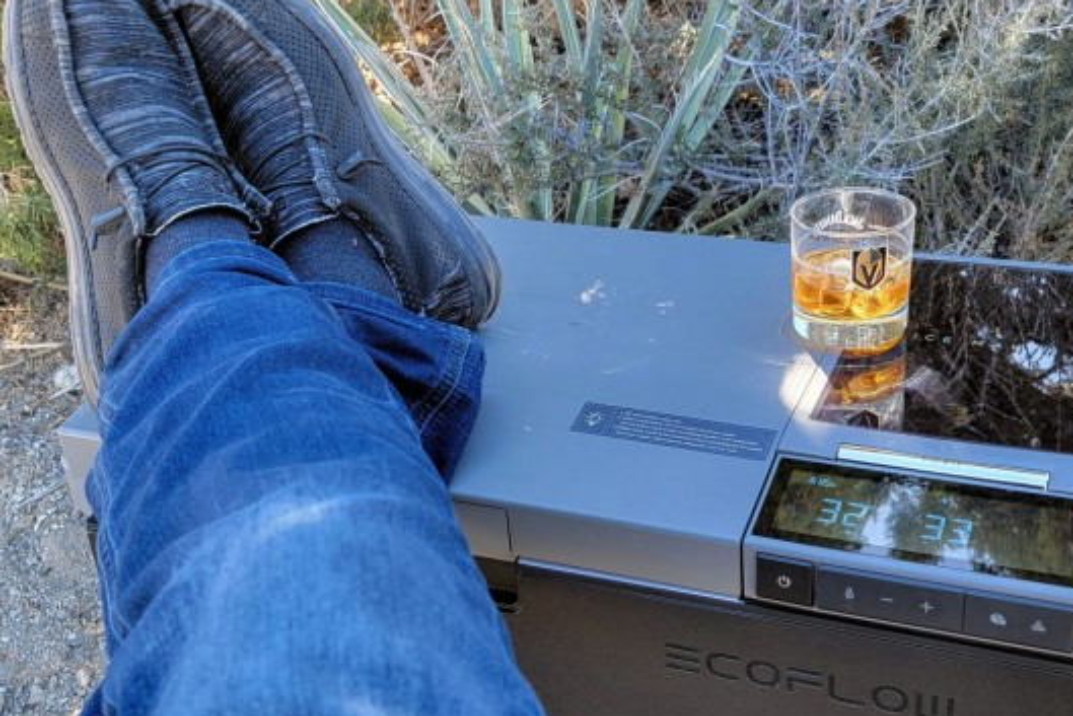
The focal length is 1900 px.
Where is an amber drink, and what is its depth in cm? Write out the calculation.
Position in the image: (850, 268)
Edge pixels: (848, 353), (852, 189)
Apparent span = sqrt((852 - 848)**2 + (353 - 189)**2) = 164 px
True span ~ 8.9 cm
Distance = focal length * true span / apparent span = 1900 * 8.9 / 164 = 103.1 cm
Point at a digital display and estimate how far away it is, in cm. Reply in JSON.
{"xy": [934, 522], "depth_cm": 91.3}
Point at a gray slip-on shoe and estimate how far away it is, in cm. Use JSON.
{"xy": [108, 126], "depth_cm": 116.8}
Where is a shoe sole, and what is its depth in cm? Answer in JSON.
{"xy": [49, 159], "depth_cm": 117.6}
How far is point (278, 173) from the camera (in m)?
1.22
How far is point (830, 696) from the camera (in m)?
0.93
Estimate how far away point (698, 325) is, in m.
1.08
